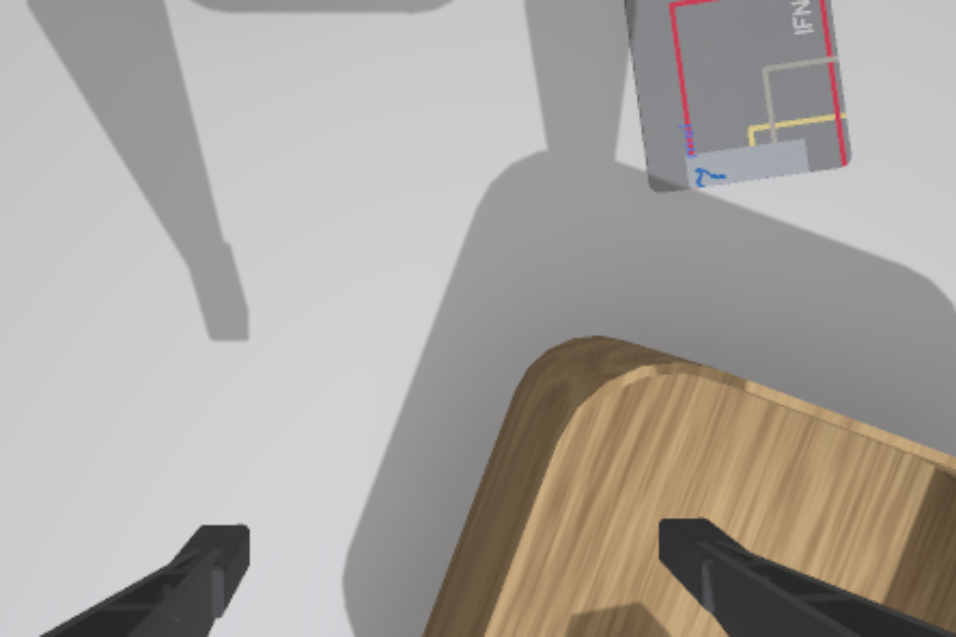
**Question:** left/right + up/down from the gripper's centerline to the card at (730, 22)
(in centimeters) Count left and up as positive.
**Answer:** [-7.8, 12.3]

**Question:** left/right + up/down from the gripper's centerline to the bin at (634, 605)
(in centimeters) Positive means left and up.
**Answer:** [-5.2, -3.4]

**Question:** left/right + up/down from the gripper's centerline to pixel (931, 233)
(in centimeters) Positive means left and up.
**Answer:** [-13.2, 6.6]

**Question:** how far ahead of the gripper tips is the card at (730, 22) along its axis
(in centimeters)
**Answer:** 4.3

